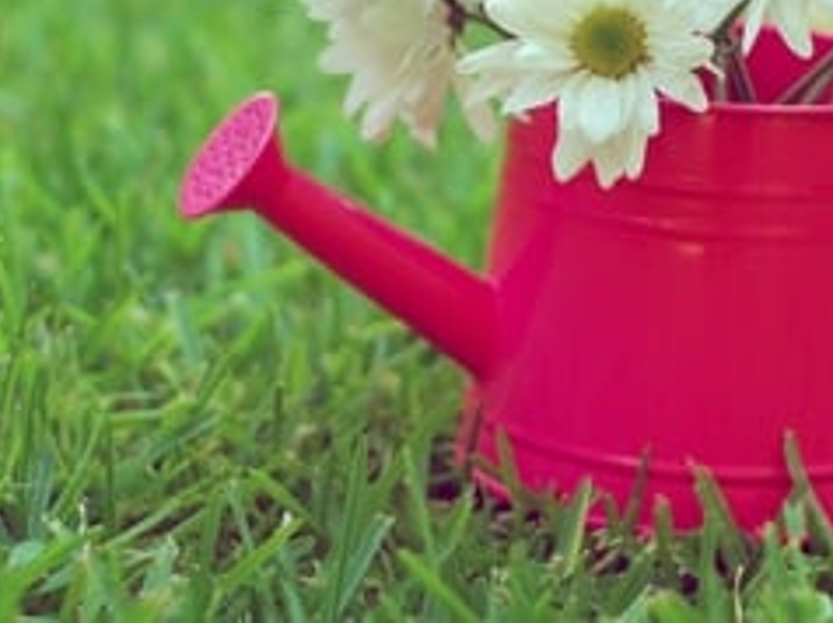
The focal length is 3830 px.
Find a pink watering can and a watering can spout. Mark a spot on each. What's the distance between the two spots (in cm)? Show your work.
Pink watering can: pixel (684, 299), depth ≈ 97.9 cm
Watering can spout: pixel (341, 236), depth ≈ 100.6 cm
Difference in the image plane ≈ 9.0 cm
Depth difference = 100.6 - 97.9 = 2.7 cm
Total distance = sqrt(difference in the image plane^2 + depth difference^2) = sqrt(9.0^2 + 2.7^2) = 9.4 cm
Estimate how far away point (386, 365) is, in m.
1.10
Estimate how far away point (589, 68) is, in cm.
95.1
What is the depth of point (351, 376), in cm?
109.1
